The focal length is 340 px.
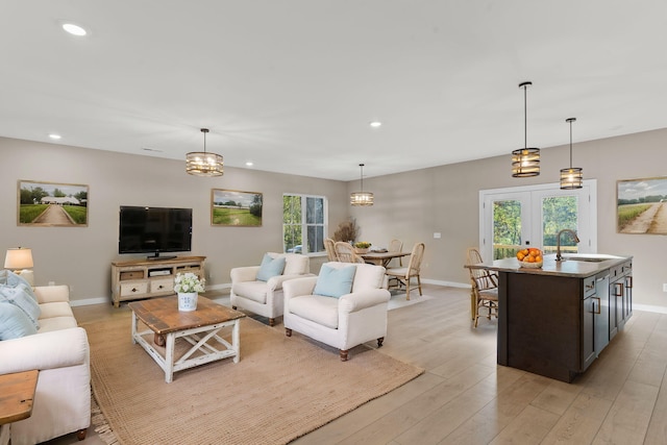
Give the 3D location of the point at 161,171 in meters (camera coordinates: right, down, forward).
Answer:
(-3.21, -0.95, 6.31)

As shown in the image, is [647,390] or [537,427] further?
[647,390]

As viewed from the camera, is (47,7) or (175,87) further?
(175,87)

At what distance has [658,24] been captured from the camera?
2279mm

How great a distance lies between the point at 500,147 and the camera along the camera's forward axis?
224 inches

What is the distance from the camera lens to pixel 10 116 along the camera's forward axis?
4027 millimetres

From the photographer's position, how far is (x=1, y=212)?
193 inches

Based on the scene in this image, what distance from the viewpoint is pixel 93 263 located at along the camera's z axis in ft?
18.4

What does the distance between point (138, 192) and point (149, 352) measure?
3.74m

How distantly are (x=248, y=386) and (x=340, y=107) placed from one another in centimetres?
296

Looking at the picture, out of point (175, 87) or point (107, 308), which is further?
point (107, 308)

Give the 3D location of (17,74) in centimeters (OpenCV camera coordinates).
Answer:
(-278, -130, 297)

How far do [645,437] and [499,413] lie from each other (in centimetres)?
80

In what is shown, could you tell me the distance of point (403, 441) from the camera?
6.64 ft

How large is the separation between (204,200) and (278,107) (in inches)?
145

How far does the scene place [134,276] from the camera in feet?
18.0

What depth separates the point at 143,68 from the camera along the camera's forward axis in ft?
9.44

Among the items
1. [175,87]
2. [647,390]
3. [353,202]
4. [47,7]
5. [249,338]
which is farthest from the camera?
[353,202]

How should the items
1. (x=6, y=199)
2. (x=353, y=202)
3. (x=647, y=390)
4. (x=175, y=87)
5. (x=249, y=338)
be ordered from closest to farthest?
(x=647, y=390)
(x=175, y=87)
(x=249, y=338)
(x=6, y=199)
(x=353, y=202)

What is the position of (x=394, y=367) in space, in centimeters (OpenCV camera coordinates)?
(55, 131, 305)

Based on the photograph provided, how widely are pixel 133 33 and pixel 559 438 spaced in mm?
3836

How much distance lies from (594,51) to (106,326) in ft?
19.1

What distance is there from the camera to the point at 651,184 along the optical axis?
4.82m
